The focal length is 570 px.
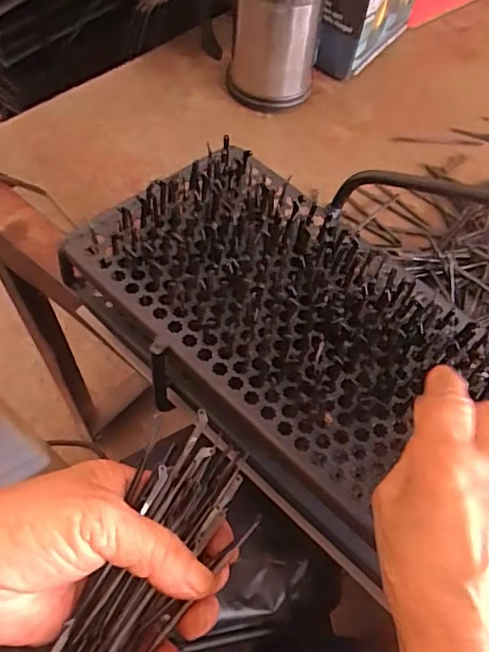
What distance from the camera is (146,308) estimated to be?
1.063 ft

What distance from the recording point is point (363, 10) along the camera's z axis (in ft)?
1.739

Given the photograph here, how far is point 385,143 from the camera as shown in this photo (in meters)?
0.615

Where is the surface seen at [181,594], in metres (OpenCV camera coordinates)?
(-0.026, 0.113, 0.236)

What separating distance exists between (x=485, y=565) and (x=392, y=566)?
32 mm

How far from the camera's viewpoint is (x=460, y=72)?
0.592 meters

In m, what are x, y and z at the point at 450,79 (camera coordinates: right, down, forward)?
(0.216, -0.255, 0.588)

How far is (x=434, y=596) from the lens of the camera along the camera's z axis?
0.616 ft

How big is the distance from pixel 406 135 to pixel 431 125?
28mm

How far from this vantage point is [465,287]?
17.28 inches

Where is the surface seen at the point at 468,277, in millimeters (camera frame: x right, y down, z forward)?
(176, -37, 436)

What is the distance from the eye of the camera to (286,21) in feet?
1.573

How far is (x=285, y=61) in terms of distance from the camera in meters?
0.519

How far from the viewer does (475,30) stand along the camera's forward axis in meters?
0.629
